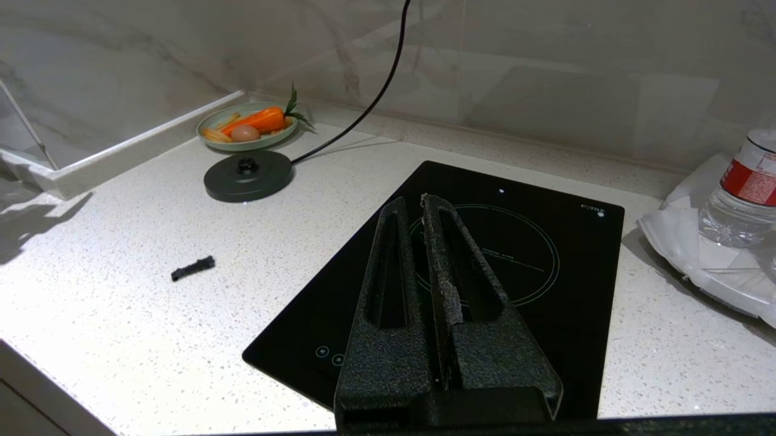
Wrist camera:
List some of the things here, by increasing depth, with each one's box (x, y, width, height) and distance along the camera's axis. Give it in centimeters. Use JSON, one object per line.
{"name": "white plastic bag", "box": [637, 155, 139, 172], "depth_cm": 38.5}
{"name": "clear plastic bottle", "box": [699, 128, 77, 120], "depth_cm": 40.4}
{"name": "black induction cooktop", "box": [243, 161, 381, 259], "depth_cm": 46.0}
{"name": "black plastic part", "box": [172, 256, 43, 26], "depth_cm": 47.4}
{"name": "black plastic part", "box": [204, 151, 89, 51], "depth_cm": 60.0}
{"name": "brown egg", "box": [231, 125, 30, 17], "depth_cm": 68.0}
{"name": "green plate", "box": [196, 102, 103, 50], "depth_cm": 68.6}
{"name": "orange carrot", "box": [221, 106, 65, 30], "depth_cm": 71.0}

